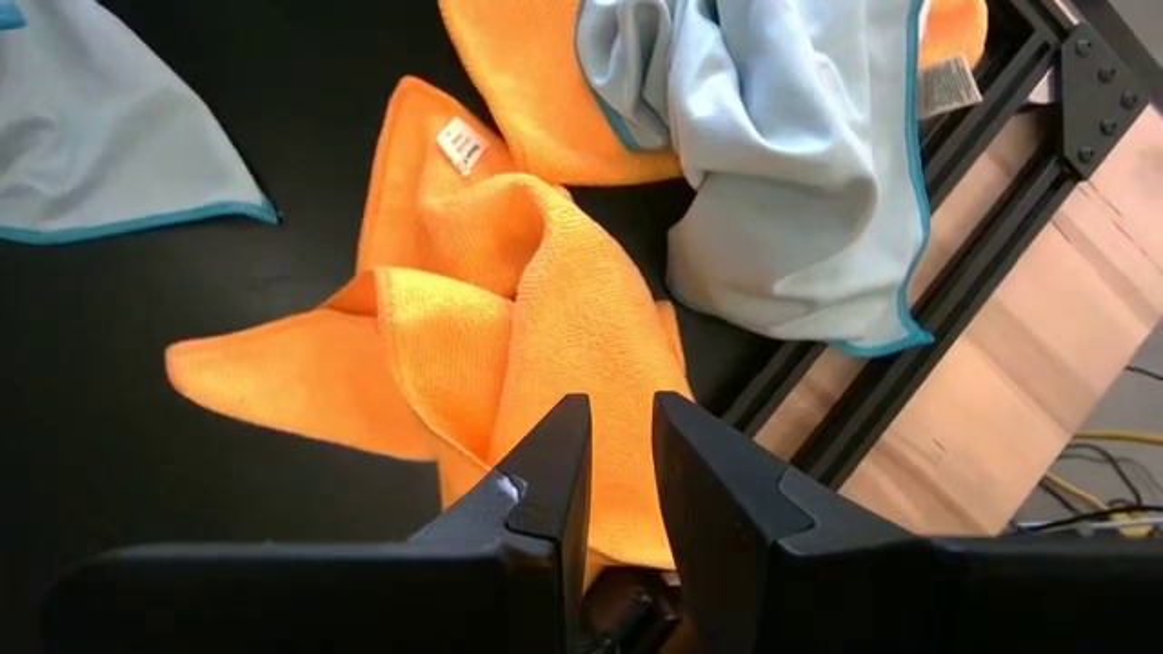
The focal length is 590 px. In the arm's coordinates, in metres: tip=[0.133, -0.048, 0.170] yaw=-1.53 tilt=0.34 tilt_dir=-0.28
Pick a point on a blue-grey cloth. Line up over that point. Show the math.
Blue-grey cloth: at (765, 84)
Spot straight below the gripper: (571, 359)
Error right in the picture: about 0.069 m
Error up in the picture: about 0.102 m
Picture right, in the arm's axes = (cos(yaw), sin(yaw)) = (cos(-1.53), sin(-1.53)) = (0.041, -0.999)
Picture up, in the arm's axes = (-sin(yaw), cos(yaw)) = (0.999, 0.041)
Move = error right * picture right + error up * picture up = 0.069 * (0.041, -0.999) + 0.102 * (0.999, 0.041) = (0.105, -0.065) m
New position = tip + move = (0.133, -0.048) + (0.105, -0.065) = (0.238, -0.113) m
Distance to move = sqrt(0.105^2 + (-0.065)^2) = 0.123 m
Lined up before the move (within 0.02 m)? 0.123 >= 0.02, so no
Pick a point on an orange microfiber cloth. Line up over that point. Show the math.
Orange microfiber cloth: at (495, 315)
Spot straight below the gripper: (571, 359)
Error right in the picture: about -0.030 m
Error up in the picture: about 0.018 m
Picture right, in the arm's axes = (cos(yaw), sin(yaw)) = (cos(-1.53), sin(-1.53)) = (0.041, -0.999)
Picture up, in the arm's axes = (-sin(yaw), cos(yaw)) = (0.999, 0.041)
Move = error right * picture right + error up * picture up = -0.030 * (0.041, -0.999) + 0.018 * (0.999, 0.041) = (0.017, 0.031) m
New position = tip + move = (0.133, -0.048) + (0.017, 0.031) = (0.150, -0.017) m
Distance to move = sqrt(0.017^2 + 0.031^2) = 0.035 m
Lined up before the move (within 0.02 m)? 0.035 >= 0.02, so no
